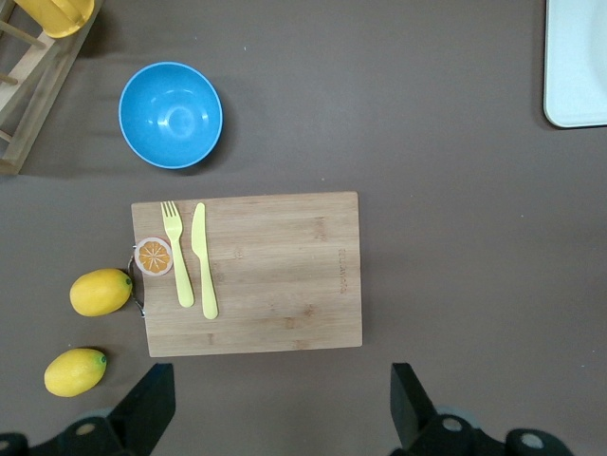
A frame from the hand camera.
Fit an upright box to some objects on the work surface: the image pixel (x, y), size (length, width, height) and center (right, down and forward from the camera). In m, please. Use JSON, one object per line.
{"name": "yellow lemon", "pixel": [101, 292], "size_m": [0.070, 0.061, 0.059], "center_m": [-0.284, 0.088, 0.532]}
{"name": "blue bowl", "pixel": [171, 115], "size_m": [0.133, 0.126, 0.051], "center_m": [-0.176, -0.150, 0.507]}
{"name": "yellow lemon", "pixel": [75, 371], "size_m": [0.072, 0.059, 0.060], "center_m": [-0.333, 0.207, 0.546]}

